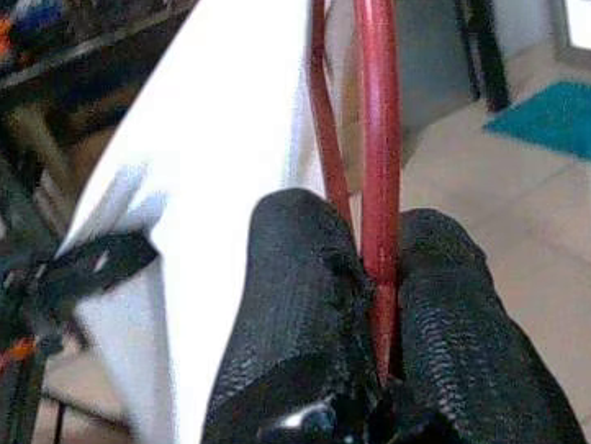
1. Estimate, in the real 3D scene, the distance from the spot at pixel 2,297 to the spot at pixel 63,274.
Close to 37 millimetres.
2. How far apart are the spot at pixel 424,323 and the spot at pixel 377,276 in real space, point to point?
Looks like 11 millimetres.
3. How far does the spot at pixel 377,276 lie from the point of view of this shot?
The spot at pixel 377,276 sits about 78 millimetres away.
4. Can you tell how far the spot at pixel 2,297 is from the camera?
Looks like 394 millimetres.
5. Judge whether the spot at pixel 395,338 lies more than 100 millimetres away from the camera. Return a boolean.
false
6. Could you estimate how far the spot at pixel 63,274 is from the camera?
Its depth is about 394 millimetres.
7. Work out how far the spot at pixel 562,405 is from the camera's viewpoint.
Depth: 70 millimetres.
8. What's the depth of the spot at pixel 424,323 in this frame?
69 millimetres, roughly.
